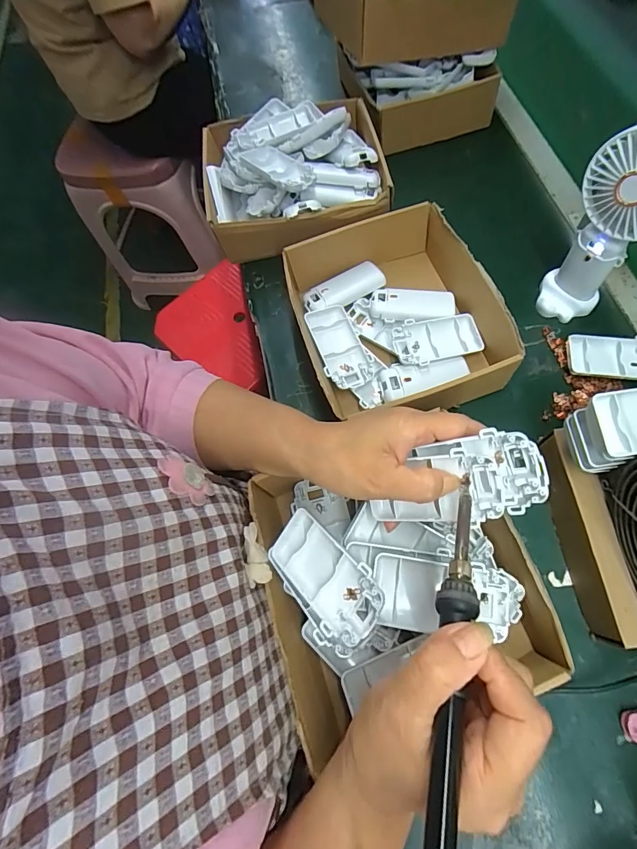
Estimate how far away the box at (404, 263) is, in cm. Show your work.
Edges: (384, 213), (452, 407)
Physical span ≈ 21.4 cm
Span in the image = √((452 - 384)² + (407 - 213)²) = 206 px
Focal length ≈ 410 px
Depth = focal length · physical span / span in the image = 410 · 21.4 / 206 = 42.6 cm
